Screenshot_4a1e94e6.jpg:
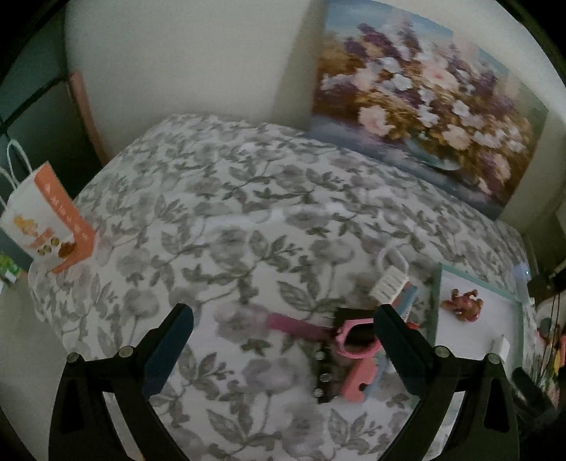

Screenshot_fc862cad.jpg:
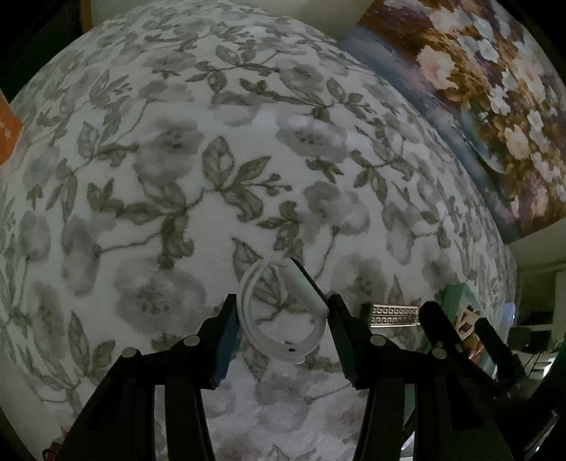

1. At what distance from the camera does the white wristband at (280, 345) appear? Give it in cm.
11.7 centimetres
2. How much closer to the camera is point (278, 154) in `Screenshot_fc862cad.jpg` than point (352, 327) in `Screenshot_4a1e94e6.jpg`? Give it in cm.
5.5 centimetres
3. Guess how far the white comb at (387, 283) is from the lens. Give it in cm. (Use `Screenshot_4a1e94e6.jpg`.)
24.8 centimetres
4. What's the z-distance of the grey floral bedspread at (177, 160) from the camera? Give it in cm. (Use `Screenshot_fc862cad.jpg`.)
15.2 centimetres
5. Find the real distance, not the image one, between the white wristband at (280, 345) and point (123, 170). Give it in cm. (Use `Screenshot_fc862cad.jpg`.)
17.7 centimetres
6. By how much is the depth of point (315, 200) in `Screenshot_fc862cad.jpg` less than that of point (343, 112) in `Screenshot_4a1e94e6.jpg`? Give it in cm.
23.7 centimetres
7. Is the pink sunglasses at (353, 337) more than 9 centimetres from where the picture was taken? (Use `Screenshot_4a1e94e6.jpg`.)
yes
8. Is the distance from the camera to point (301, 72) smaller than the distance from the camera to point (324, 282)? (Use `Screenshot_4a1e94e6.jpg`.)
no
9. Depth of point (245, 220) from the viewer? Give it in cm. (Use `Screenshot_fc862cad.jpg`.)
16.1 centimetres
